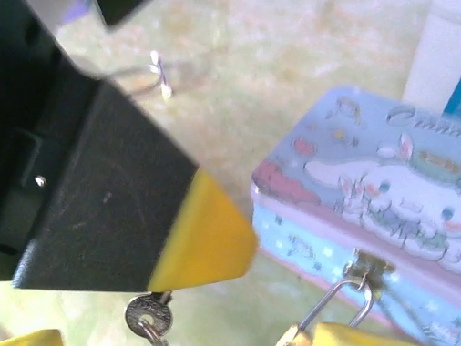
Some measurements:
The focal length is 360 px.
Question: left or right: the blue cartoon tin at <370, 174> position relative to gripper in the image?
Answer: right

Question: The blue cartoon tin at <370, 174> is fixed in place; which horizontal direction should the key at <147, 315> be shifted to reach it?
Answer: right

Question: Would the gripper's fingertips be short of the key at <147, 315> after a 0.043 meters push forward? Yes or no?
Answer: no

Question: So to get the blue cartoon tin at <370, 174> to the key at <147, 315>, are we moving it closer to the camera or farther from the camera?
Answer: closer

